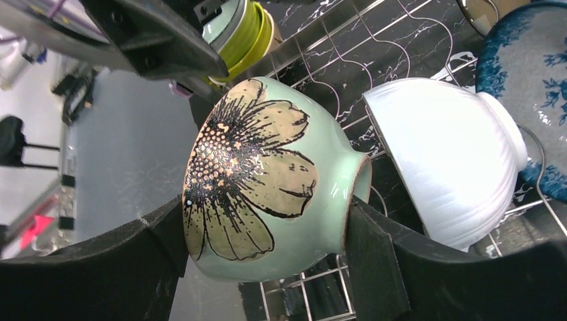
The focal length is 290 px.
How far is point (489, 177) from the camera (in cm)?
14.3
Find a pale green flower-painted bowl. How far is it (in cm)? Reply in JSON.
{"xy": [276, 174], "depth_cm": 11.6}
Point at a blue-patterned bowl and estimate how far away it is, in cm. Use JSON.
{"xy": [522, 58], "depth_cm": 19.8}
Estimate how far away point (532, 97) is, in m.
0.208
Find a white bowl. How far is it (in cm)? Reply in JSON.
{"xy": [449, 133], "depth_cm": 14.4}
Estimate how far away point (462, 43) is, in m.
0.294
